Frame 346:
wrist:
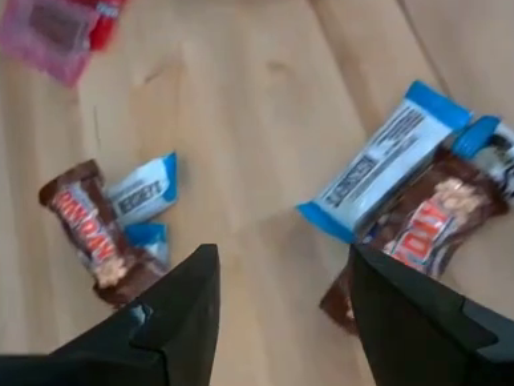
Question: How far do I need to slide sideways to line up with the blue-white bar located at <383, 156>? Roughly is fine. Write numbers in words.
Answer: Five centimetres right

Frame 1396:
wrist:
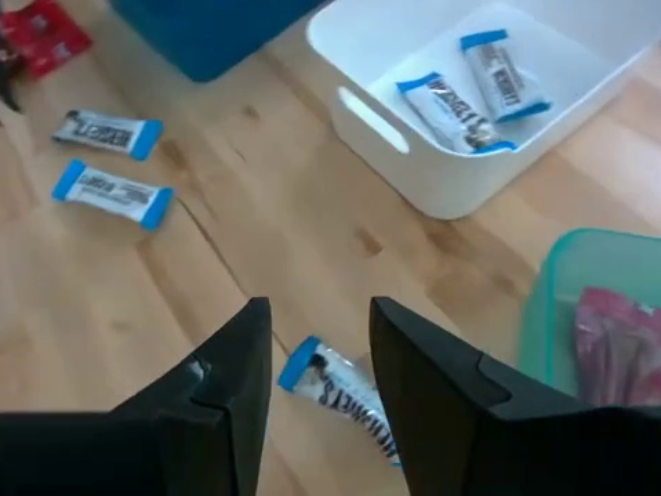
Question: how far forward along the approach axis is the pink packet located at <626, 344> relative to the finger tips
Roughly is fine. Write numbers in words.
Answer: Ten centimetres

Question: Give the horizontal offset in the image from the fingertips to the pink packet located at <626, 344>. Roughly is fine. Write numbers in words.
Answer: Sixteen centimetres right

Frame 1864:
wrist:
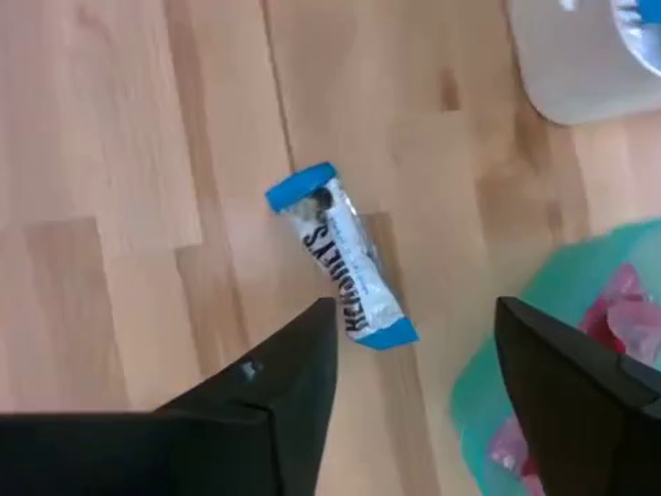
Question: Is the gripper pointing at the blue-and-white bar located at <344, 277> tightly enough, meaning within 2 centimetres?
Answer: No

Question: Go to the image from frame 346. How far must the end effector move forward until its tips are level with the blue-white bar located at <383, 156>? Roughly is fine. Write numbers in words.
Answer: Eleven centimetres

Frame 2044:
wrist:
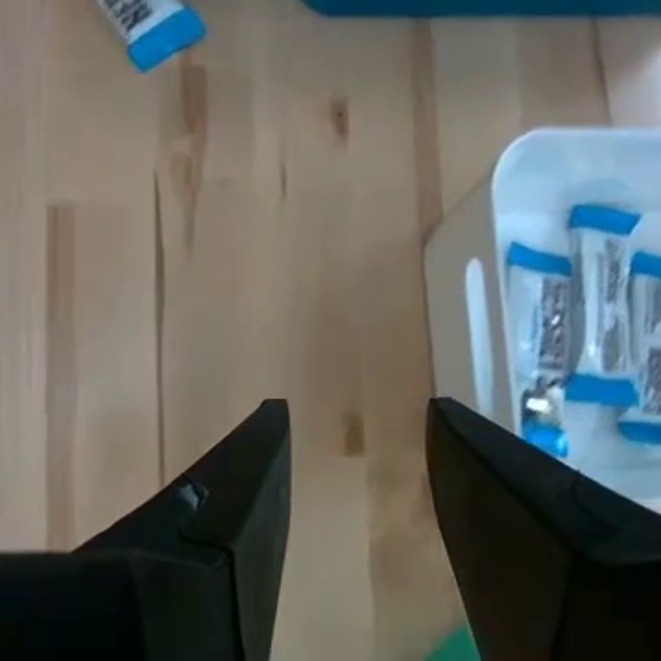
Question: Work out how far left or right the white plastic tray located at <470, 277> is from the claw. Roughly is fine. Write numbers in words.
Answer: Five centimetres right

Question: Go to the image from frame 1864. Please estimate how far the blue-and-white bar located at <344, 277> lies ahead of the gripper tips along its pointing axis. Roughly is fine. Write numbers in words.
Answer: Eight centimetres

